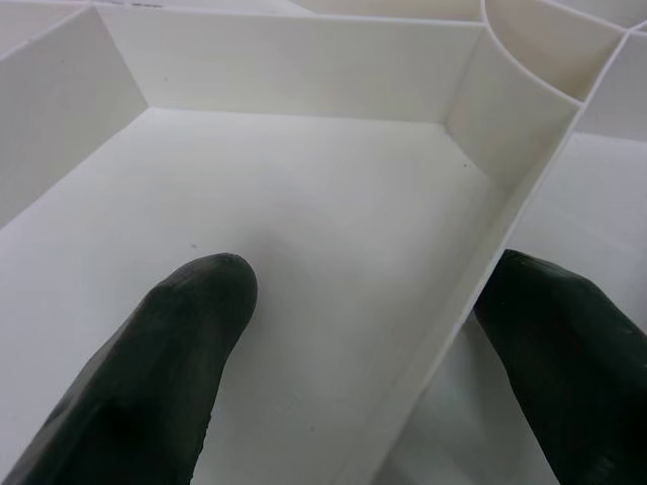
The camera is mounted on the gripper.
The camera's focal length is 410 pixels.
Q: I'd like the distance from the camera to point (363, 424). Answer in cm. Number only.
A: 9.1
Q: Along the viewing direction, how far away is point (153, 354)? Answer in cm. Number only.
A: 6.1
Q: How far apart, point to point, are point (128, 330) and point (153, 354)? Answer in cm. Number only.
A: 0.7
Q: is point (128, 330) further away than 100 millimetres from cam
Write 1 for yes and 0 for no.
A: 0
